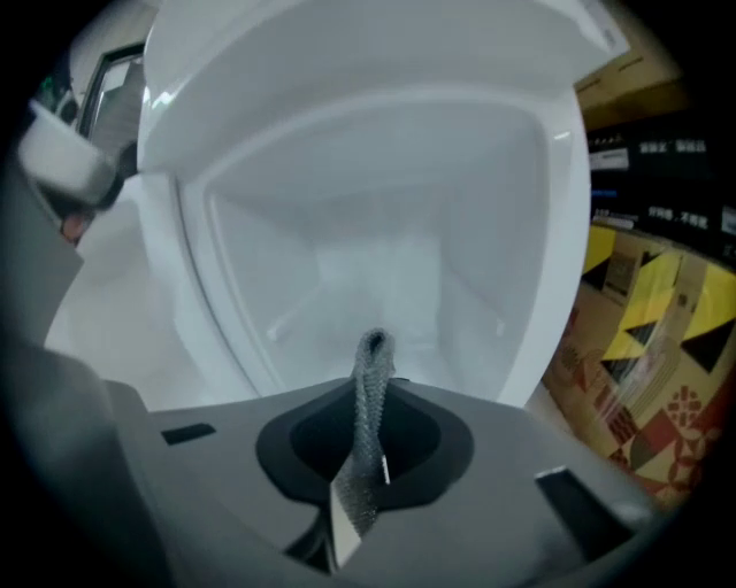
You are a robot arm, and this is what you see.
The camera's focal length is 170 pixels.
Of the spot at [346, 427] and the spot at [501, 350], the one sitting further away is the spot at [501, 350].
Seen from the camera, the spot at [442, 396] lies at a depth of 6.9 centimeters.
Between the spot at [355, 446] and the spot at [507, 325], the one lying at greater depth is the spot at [507, 325].
